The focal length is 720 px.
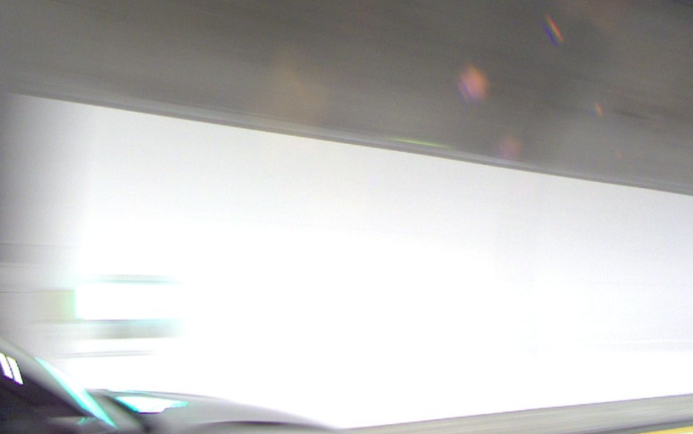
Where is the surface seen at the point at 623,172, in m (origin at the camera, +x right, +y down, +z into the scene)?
(3.88, -0.56, 11.10)

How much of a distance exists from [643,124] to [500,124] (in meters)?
2.78

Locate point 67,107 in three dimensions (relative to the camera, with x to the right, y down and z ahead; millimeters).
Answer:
(-2423, -923, 6045)

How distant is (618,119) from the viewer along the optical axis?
10.5m

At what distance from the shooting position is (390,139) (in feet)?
27.2

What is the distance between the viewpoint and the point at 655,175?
1152 centimetres

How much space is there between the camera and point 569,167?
10.3 m

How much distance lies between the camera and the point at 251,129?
7.17 m

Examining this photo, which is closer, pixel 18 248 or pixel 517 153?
pixel 18 248

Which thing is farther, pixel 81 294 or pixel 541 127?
pixel 541 127

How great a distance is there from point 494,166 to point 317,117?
9.08 ft

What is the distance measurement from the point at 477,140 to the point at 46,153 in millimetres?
5170

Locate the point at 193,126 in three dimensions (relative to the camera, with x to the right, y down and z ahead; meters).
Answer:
(-1.46, -0.83, 6.78)

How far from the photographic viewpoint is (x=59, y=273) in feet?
20.0

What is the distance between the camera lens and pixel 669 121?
1117 cm

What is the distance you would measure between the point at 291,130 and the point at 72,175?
232cm

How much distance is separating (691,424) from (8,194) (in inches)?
314

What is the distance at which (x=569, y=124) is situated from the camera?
32.7 feet

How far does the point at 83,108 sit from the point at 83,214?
906mm

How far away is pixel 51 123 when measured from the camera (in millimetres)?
6006
